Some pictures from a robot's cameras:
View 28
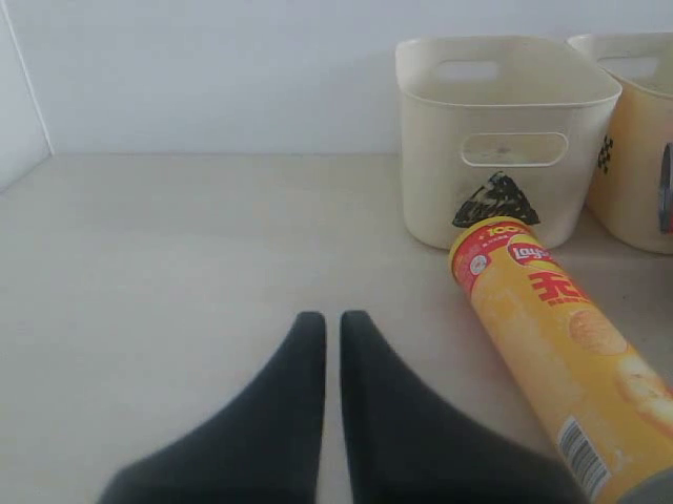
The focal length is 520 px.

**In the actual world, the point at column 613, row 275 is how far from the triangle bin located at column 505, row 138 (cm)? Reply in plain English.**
About 14.7 cm apart.

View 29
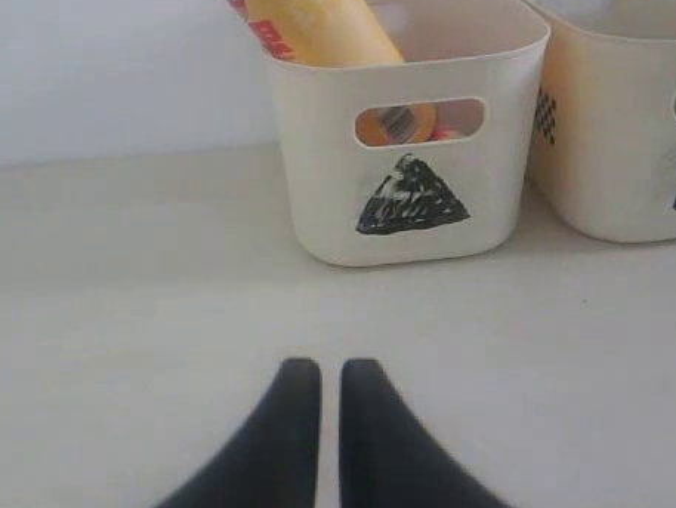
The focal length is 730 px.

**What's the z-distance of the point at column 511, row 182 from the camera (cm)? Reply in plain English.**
Roughly 45.9 cm.

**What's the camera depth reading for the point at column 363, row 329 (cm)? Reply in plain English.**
About 43.0 cm from the camera.

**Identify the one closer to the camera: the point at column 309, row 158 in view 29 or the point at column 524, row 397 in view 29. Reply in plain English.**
The closer one is the point at column 524, row 397 in view 29.

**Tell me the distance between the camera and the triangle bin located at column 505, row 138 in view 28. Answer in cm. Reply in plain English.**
Approximately 42.1 cm.

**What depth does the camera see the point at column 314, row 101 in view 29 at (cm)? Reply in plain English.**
Looks like 41.0 cm.

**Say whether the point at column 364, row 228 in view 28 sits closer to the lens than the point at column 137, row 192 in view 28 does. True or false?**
true

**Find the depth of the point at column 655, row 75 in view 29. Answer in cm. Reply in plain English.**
41.3 cm or so.

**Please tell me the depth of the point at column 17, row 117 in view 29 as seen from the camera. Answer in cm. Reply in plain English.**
I'd say 64.0 cm.

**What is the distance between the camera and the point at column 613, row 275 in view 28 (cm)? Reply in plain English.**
I'd say 43.5 cm.

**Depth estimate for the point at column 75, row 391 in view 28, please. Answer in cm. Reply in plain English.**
The camera is 33.9 cm from the point at column 75, row 391 in view 28.

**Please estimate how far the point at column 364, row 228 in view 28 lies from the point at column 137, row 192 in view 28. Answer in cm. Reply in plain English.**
I get 27.7 cm.

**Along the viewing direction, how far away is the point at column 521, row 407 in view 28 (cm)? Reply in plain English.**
I'd estimate 32.0 cm.

